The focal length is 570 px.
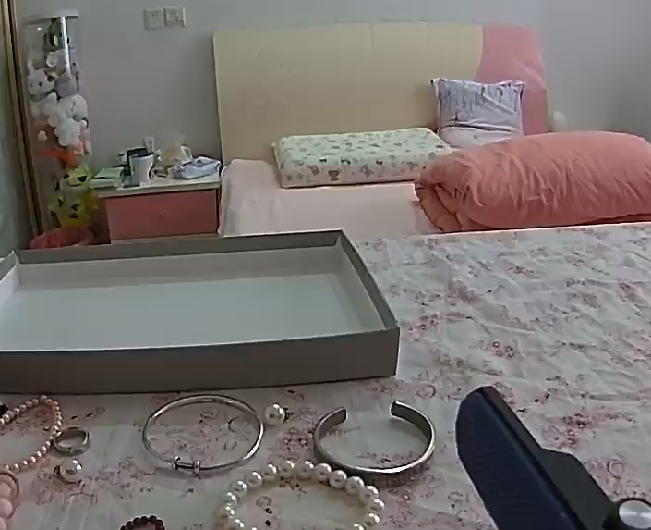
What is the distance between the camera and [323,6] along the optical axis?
2242 mm

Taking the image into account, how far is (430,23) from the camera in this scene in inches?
89.73

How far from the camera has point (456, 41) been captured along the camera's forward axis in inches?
90.71

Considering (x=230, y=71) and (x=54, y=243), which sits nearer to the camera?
(x=54, y=243)

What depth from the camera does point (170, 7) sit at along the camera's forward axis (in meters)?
2.144

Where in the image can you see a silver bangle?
(150,435)

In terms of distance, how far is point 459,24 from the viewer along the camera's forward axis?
2291mm

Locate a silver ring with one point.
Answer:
(71,442)

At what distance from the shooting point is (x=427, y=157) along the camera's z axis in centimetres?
199.7

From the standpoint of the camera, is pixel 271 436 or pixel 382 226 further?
pixel 382 226

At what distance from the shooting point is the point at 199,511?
252 mm

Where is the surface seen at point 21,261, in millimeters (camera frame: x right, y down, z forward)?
(-294, -1, 499)

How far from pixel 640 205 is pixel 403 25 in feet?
4.502

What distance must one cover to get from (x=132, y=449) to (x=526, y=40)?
8.387 feet

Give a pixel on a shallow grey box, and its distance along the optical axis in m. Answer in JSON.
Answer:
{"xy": [159, 368], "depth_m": 0.336}

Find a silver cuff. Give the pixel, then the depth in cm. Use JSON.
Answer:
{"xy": [376, 474], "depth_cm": 27.1}

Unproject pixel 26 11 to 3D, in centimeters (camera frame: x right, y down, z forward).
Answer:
(-125.3, -109.5, 202.9)

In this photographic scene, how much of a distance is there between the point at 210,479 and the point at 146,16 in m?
2.289

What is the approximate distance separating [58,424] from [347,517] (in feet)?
0.584

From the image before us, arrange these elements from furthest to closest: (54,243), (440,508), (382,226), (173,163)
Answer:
(173,163)
(54,243)
(382,226)
(440,508)

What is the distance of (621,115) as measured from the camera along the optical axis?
2.629 metres

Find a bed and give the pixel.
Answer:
(408, 188)
